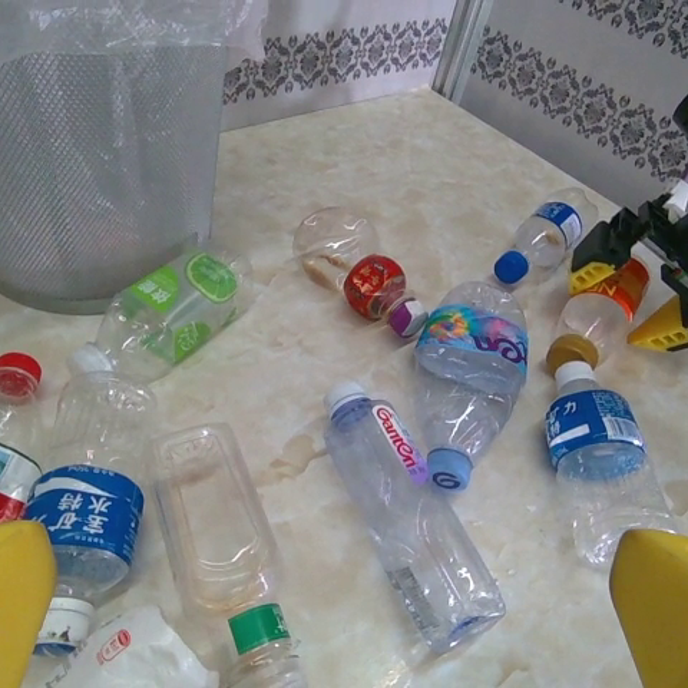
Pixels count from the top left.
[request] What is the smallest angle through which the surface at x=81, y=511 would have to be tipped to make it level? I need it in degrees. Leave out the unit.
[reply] 12
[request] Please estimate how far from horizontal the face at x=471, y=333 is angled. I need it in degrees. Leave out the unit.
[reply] 5
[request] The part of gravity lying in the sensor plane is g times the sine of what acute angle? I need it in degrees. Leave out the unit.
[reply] 44
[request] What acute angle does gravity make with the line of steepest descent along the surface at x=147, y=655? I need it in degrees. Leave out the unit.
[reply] 76
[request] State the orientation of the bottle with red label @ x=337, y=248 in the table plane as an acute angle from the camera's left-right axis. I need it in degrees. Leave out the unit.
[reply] 52
